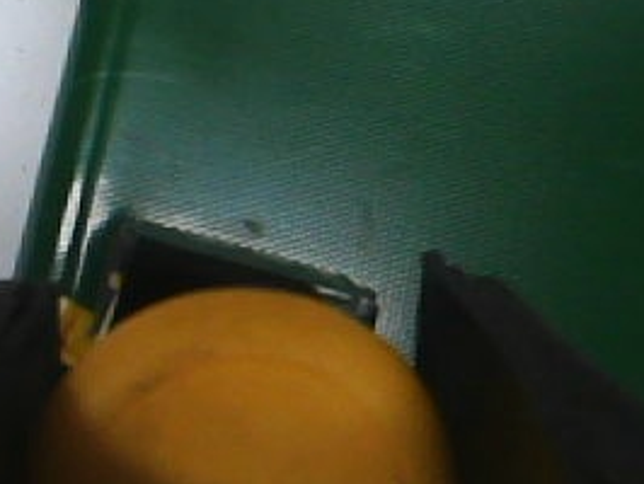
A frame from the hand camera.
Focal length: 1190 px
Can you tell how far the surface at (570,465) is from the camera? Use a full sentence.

The depth of the surface at (570,465) is 8.2 centimetres.

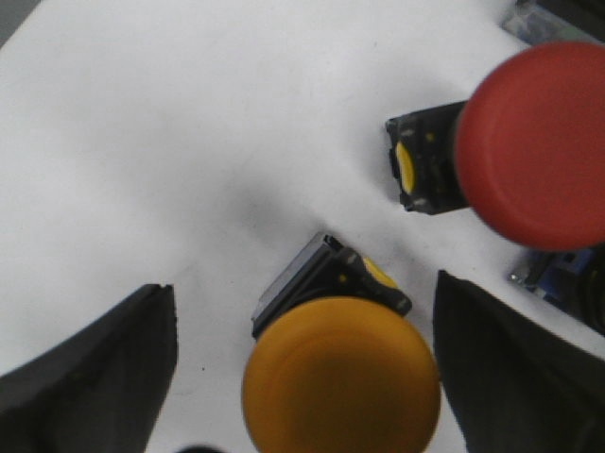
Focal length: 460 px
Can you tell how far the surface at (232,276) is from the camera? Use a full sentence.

The depth of the surface at (232,276) is 16.4 centimetres.

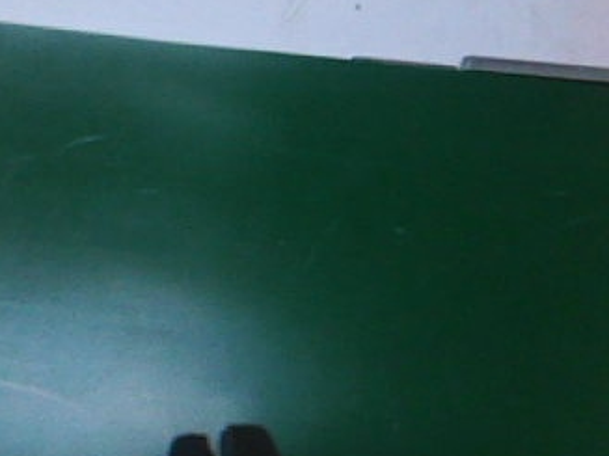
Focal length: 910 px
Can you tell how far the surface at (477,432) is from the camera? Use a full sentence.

The depth of the surface at (477,432) is 25.1 centimetres.

